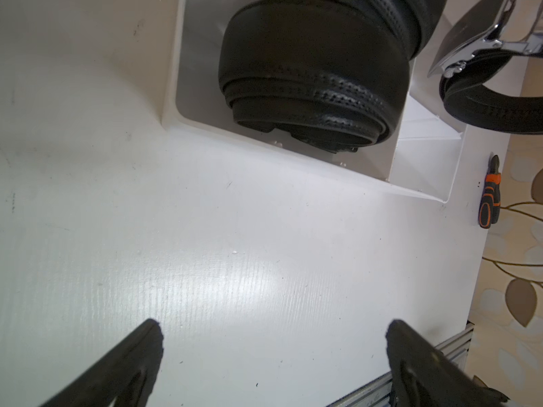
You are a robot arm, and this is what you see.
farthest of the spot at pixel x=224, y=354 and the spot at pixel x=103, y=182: spot at pixel x=224, y=354
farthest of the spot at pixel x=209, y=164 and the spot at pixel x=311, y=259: spot at pixel x=311, y=259
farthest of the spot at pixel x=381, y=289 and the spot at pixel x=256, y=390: spot at pixel x=381, y=289
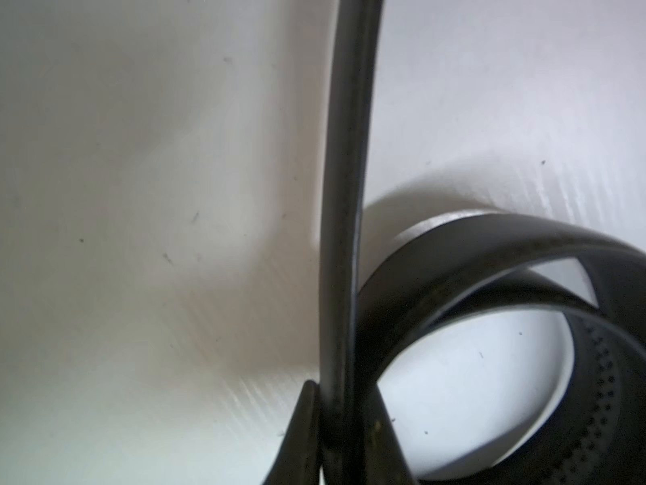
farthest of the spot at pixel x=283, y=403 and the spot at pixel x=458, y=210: spot at pixel x=283, y=403
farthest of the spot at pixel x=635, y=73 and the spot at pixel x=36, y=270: spot at pixel x=36, y=270
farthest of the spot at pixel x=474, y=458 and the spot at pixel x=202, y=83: spot at pixel x=474, y=458
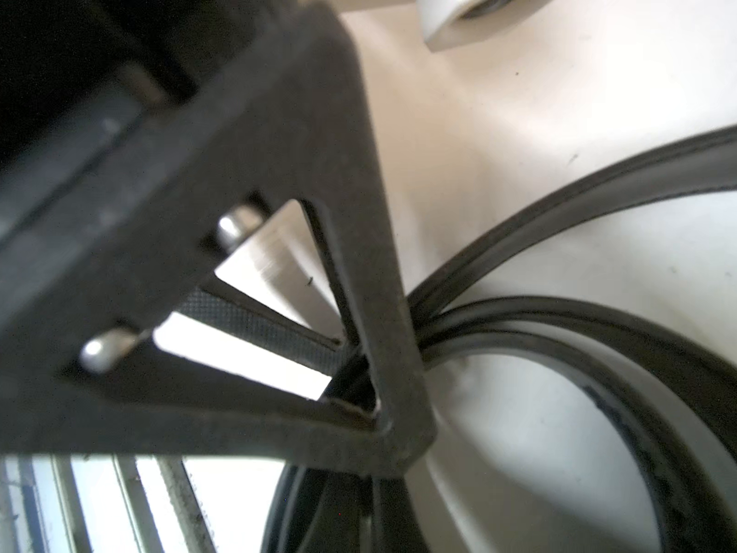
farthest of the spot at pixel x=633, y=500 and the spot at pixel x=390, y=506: spot at pixel x=633, y=500
